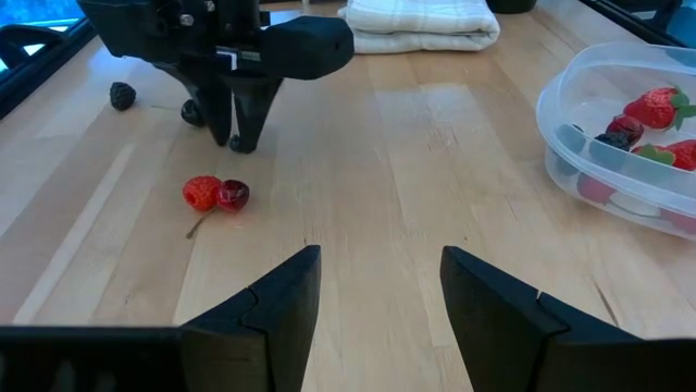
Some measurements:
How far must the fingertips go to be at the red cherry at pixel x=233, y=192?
160 mm.

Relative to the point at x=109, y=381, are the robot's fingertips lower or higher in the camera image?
Higher.

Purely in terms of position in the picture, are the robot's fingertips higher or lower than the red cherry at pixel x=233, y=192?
Lower.

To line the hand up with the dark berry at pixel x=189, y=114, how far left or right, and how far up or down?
Left by 156 mm, then up by 20 mm.

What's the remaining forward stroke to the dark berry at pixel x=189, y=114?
225 mm.

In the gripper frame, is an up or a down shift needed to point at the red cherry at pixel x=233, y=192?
Down.

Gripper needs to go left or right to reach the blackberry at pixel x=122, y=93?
Left.

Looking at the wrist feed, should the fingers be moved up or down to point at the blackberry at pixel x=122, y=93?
Up.

